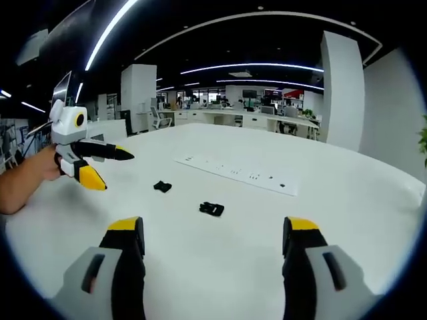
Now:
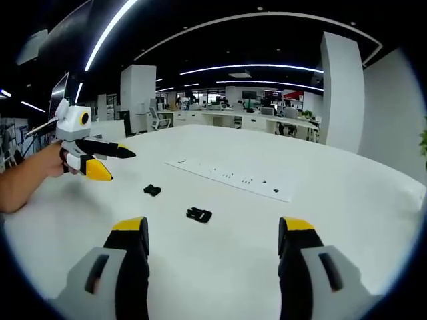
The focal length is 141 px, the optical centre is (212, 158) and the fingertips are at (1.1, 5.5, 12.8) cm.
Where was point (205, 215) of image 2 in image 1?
[217, 209]
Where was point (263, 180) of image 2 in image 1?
[269, 175]
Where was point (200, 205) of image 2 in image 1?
[212, 200]
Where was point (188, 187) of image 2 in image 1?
[198, 183]
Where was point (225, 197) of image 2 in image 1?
[235, 192]
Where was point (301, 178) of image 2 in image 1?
[305, 174]
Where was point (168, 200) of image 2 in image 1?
[179, 196]
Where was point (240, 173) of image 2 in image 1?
[247, 169]
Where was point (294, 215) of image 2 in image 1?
[299, 214]
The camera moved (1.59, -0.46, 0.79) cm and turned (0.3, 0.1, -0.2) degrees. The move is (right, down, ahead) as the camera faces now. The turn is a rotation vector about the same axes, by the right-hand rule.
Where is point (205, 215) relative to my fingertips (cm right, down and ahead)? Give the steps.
Match in image 1: (217, 209)
Lens distortion: small
Corrected for the turn = (217, 209) rotated by (-0.3, -0.1, 0.2) degrees = (217, 210)
Parallax in x = 217 - 205 = 12 px
Pixels from centre = 217 - 212 = 5 px
Depth = (focal length * move right - pixels from centre * move ahead) / parallax = (141 * 1.59 - 5 * 0.79) / 12 = (224.19 - 3.95) / 12 = 220.24 / 12 = 18.4 cm
Right of the camera: about -1.0 cm
Down from the camera: about 7.9 cm
Offset = (right, down, depth) - fingertips = (-1.0, 7.9, 18.4) - (1.1, 5.5, 12.8) = (-2.1, 2.4, 5.6) cm
Would closing now pinch that exact spot? no
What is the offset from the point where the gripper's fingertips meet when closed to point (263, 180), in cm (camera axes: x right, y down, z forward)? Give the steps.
Match in image 1: (269, 175)
Lens distortion: small
Corrected for the turn = (269, 175) rotated by (-0.3, -0.1, 0.2) degrees = (269, 176)
Parallax in x = 269 - 263 = 6 px, too small to triangulate
Depth by eye: about 26.8 cm
Right of the camera: about 10.2 cm
Down from the camera: about 4.5 cm
Offset = (right, down, depth) - fingertips = (10.2, 4.5, 26.8) - (1.1, 5.5, 12.8) = (9.1, -1.0, 14.0) cm
Would closing now pinch that exact spot? no
